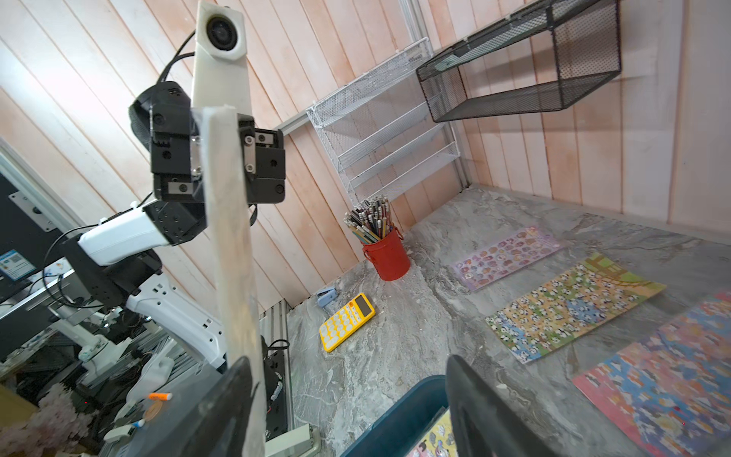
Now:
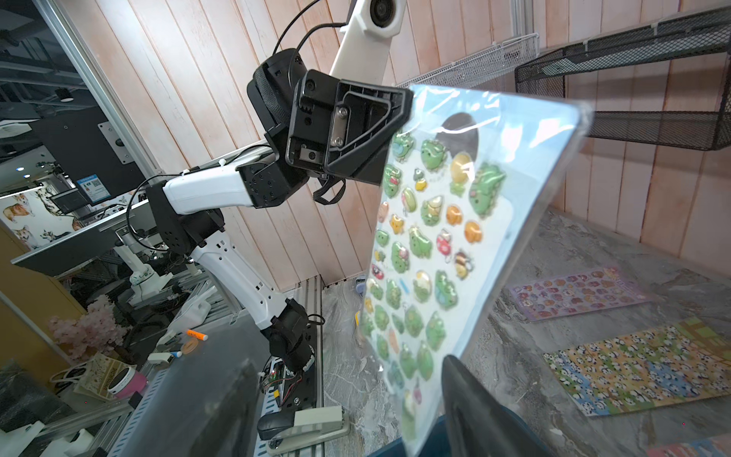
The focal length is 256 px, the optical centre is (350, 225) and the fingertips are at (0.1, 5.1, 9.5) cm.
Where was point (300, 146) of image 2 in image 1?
[167, 181]
